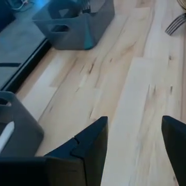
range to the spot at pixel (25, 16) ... 308.3 centimetres.
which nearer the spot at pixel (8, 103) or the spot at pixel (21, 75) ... The spot at pixel (8, 103).
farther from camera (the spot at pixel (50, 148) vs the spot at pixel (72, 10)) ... The spot at pixel (72, 10).
